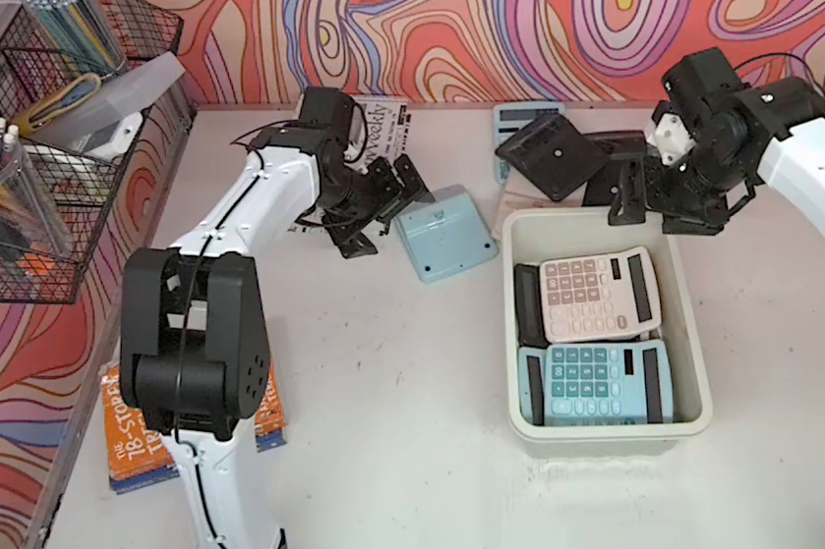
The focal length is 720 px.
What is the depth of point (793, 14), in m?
1.134
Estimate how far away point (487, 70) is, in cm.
121.6
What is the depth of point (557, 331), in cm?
90.0
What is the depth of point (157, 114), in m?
1.195
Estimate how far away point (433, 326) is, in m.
0.975
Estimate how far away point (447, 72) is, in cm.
121.6
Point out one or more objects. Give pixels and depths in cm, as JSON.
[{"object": "white box in side basket", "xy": [105, 125], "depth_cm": 73.6}, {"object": "black wire side basket", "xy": [2, 181], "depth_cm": 62.5}]
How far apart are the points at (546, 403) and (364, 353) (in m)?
0.257
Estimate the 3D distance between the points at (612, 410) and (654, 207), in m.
0.256
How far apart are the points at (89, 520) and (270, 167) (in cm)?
51.1
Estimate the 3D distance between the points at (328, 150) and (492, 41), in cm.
51.6
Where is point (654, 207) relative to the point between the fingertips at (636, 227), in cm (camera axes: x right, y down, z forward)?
-0.3, -2.8, -10.6
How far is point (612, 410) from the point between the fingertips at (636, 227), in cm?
21.2
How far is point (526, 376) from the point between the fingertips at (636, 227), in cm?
22.3
